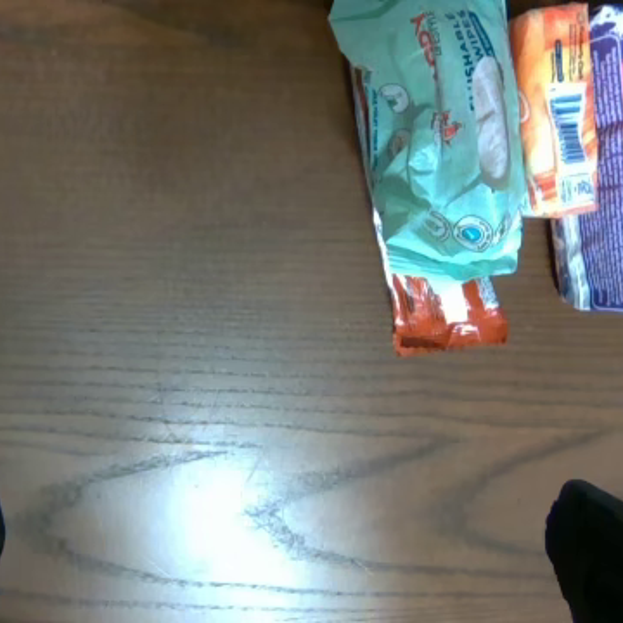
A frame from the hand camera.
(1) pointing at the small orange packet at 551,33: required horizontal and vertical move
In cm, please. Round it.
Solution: 10 right, 7 up
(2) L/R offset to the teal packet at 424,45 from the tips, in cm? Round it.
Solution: 5 right
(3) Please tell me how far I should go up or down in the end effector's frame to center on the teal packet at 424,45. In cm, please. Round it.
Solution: 7 up
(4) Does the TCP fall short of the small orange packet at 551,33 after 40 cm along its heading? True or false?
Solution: false
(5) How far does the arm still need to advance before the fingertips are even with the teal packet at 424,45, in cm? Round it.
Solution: 13
